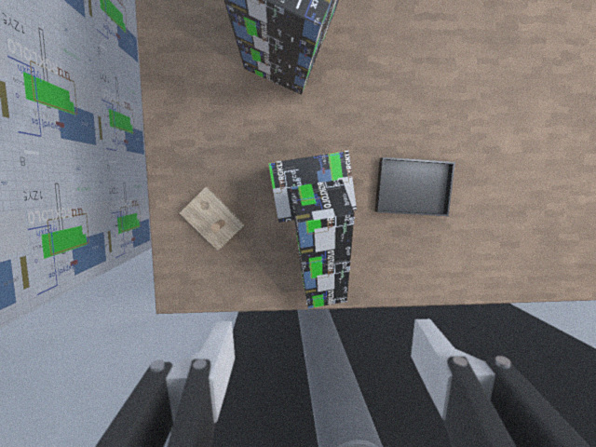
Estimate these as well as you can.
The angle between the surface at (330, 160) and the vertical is 90°.
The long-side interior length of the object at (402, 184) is 0.086 m.
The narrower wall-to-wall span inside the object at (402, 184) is 0.063 m.
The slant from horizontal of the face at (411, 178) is 0°.
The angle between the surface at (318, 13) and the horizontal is 1°.
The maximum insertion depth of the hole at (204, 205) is 0.005 m.
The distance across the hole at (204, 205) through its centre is 0.010 m.
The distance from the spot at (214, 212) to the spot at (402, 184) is 0.233 m.
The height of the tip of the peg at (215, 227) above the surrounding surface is 0.037 m.
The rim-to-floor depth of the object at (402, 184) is 0.010 m.
